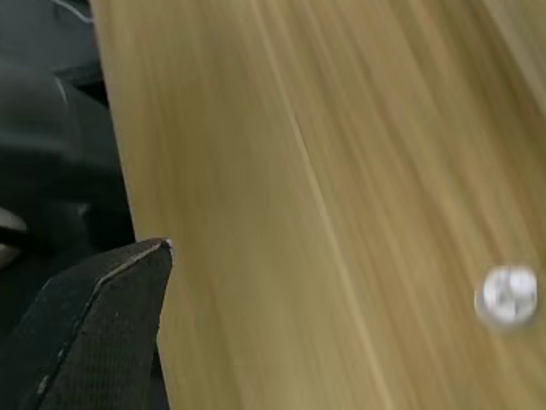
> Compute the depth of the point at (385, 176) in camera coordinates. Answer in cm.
roughly 33.1cm
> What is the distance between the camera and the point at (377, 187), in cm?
roughly 33.0cm
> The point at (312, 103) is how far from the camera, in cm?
roughly 35.0cm
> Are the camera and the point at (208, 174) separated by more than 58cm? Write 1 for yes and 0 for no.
0
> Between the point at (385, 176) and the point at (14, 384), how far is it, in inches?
roughly 11.1in
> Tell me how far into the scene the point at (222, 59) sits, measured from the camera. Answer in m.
roughly 0.364m
